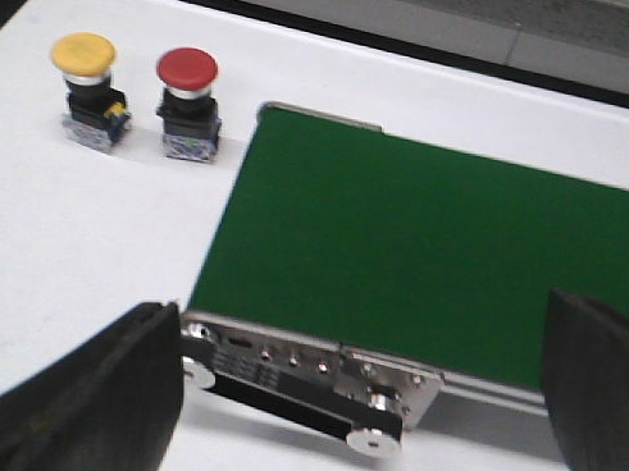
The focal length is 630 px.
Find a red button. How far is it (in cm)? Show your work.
Location: (186, 68)
Opposite edges: (158, 69), (217, 69)
Apparent size = 217 - 158 = 59 px
Physical size ≈ 3.6 cm
Distance = focal length * physical size / apparent size = 630 * 3.6 / 59 = 38.4 cm
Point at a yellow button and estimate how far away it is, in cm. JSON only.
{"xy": [83, 54], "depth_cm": 40.0}
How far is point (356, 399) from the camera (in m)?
0.32
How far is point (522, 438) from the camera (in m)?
0.36
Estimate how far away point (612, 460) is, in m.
0.09
